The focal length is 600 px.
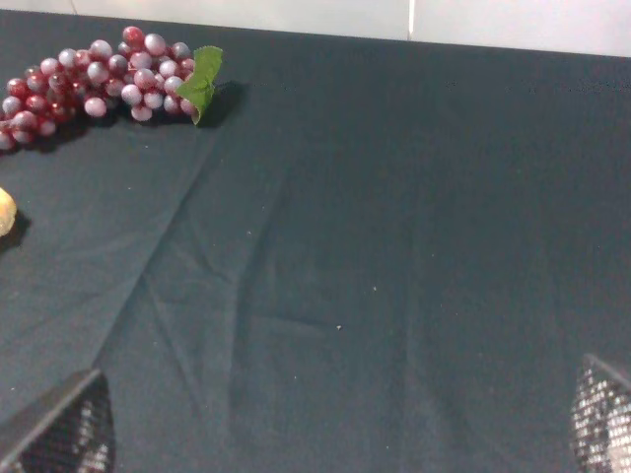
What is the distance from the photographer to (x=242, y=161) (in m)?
0.548

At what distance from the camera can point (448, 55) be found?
63.9 centimetres

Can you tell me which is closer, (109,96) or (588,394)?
(588,394)

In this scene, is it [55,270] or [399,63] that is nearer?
[55,270]

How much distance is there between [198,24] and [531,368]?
54.2 centimetres

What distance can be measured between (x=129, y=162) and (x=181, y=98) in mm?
80

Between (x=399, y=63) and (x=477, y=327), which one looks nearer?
(x=477, y=327)

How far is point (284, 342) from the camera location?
0.418 metres

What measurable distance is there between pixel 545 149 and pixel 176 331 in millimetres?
350

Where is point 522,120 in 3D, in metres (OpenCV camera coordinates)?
(0.190, -0.108, 0.562)

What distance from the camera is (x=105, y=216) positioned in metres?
0.513

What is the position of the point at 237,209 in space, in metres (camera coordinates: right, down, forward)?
(-0.068, -0.024, 0.507)

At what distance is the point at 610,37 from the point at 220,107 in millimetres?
400

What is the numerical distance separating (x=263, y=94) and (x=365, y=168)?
154mm

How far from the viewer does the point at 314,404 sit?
1.268ft

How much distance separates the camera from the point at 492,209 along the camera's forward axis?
0.489m

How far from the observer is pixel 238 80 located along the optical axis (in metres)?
0.633

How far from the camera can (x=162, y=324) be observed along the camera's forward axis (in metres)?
0.435

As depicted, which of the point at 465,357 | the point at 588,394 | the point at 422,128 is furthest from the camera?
the point at 422,128

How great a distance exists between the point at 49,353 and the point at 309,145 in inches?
10.97

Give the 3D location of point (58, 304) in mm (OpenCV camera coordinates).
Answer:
(-194, 50, 454)

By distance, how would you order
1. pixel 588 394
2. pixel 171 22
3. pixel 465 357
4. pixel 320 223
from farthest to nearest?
pixel 171 22 > pixel 320 223 > pixel 465 357 > pixel 588 394

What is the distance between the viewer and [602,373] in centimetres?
10.5
